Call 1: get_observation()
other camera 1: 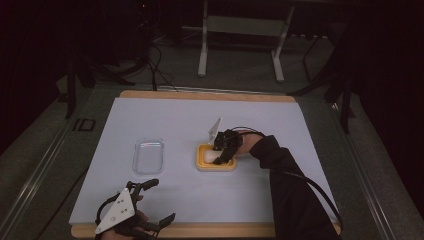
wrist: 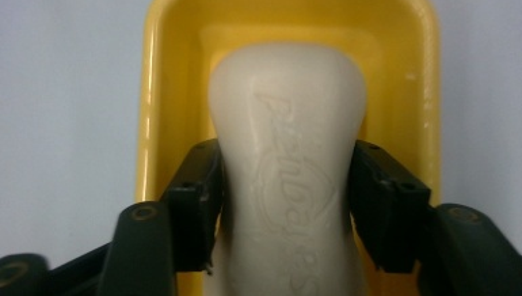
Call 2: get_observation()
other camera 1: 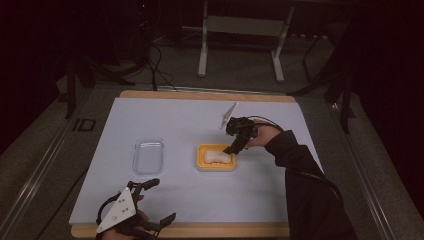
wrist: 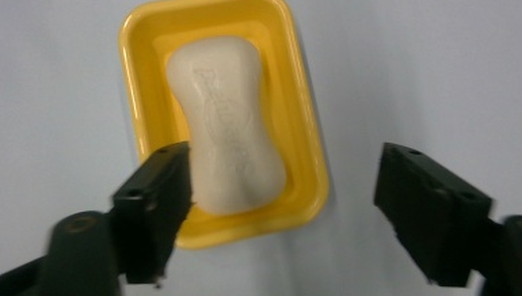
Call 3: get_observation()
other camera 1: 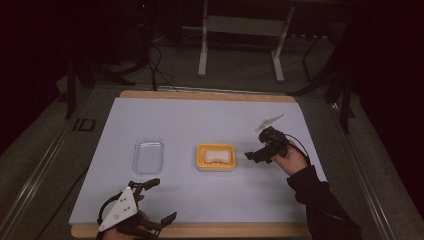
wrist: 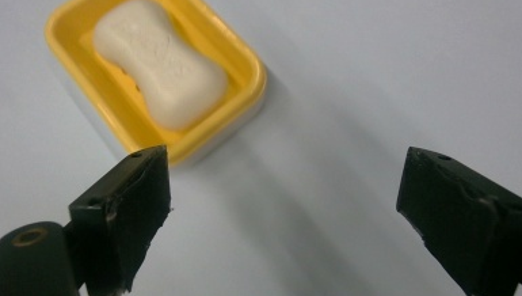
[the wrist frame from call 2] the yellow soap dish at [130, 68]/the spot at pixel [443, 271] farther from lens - the yellow soap dish at [130, 68]
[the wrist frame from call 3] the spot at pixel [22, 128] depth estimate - 197 millimeters
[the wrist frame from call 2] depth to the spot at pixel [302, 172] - 164 millimeters
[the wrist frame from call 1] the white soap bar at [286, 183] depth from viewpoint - 72 millimeters
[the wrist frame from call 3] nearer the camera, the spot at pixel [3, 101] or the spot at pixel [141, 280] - the spot at pixel [141, 280]
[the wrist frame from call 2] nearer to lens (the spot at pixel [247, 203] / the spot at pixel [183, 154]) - the spot at pixel [183, 154]
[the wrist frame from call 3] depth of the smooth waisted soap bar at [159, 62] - 164 millimeters
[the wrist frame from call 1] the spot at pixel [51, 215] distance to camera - 124 millimeters
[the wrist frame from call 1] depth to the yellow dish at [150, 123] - 92 millimeters
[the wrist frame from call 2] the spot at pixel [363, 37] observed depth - 197 millimeters
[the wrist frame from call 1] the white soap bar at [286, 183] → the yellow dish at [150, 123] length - 48 millimeters
